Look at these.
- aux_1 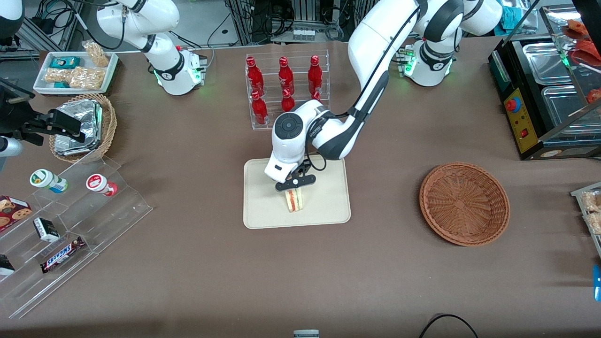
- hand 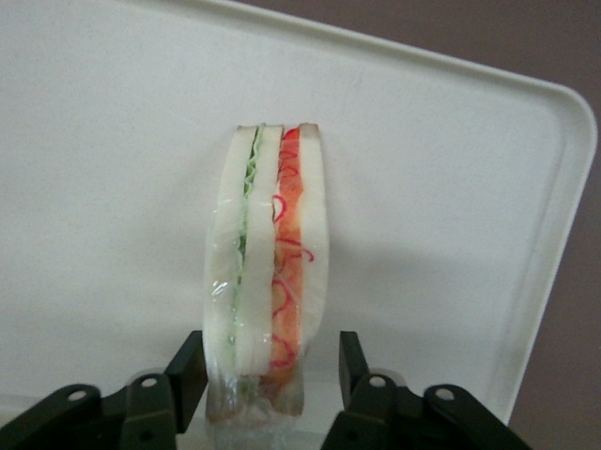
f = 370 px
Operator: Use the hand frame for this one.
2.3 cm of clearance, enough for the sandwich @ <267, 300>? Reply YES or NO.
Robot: NO.
